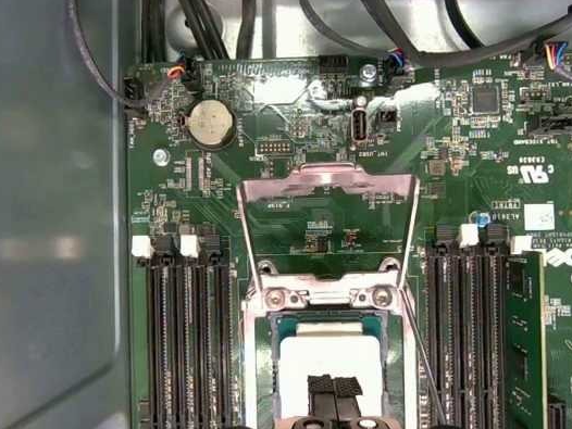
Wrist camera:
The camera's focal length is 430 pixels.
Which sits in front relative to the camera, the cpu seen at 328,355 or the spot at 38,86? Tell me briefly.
It looks like the spot at 38,86 is nearer.
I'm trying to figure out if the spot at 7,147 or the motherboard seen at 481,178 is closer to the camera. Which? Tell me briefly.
The closer one is the spot at 7,147.
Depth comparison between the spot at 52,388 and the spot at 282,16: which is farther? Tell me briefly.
The farther one is the spot at 282,16.
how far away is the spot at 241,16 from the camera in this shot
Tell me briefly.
The depth is 215 mm.
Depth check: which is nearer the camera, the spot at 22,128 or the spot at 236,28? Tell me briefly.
That's the spot at 22,128.
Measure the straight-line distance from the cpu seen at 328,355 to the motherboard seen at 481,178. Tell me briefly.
approx 103 mm
